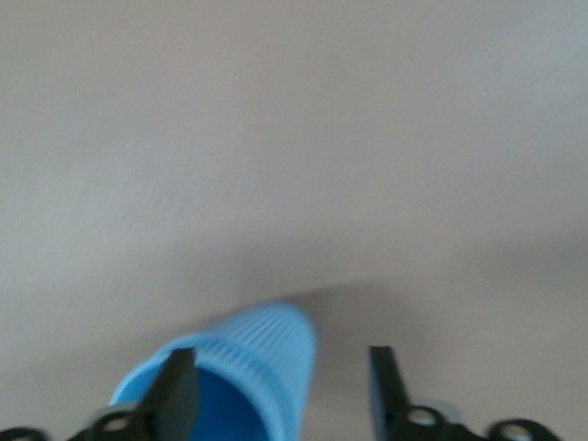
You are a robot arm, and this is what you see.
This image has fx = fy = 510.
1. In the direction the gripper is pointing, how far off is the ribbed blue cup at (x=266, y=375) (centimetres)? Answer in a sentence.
Projected onto the approach axis, the distance from the fingertips to the ribbed blue cup at (x=266, y=375) comes to 5.2 cm.
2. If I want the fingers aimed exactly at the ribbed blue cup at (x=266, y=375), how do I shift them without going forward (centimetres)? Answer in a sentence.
Relative to where the gripper currently aims, the ribbed blue cup at (x=266, y=375) lies 1.0 cm left and 2.8 cm down.
